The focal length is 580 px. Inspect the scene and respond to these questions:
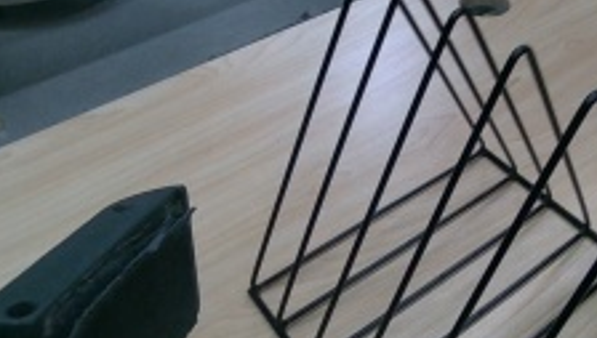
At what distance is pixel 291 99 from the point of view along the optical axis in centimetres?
47.1

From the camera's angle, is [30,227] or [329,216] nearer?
[329,216]

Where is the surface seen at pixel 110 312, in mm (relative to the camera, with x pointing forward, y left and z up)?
(71, 22, -17)

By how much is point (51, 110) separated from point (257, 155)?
120.8cm

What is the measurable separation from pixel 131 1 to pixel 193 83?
144.4 centimetres

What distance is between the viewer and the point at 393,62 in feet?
1.608

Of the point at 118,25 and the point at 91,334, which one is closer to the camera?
the point at 91,334

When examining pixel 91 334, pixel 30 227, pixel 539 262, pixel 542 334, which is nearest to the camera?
pixel 91 334

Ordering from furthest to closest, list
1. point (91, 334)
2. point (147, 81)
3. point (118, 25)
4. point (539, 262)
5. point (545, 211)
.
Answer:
point (118, 25), point (147, 81), point (545, 211), point (539, 262), point (91, 334)

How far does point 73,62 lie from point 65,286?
1686 millimetres

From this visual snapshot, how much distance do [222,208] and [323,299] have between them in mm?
102

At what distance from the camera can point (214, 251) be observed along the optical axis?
0.375 meters

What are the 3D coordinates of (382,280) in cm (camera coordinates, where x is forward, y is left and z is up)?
(34.2, -5.1, -6.7)

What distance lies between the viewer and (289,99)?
471 millimetres

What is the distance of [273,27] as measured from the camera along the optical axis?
5.372 feet

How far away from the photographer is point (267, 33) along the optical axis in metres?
1.619

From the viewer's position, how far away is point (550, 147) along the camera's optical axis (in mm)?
398

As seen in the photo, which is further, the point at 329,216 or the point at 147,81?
the point at 147,81

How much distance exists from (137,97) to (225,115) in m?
0.082

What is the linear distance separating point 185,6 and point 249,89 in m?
1.377

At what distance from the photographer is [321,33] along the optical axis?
0.533 metres

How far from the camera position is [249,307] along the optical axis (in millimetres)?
344

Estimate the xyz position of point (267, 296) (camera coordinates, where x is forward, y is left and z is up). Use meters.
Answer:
(0.346, 0.017, -0.075)
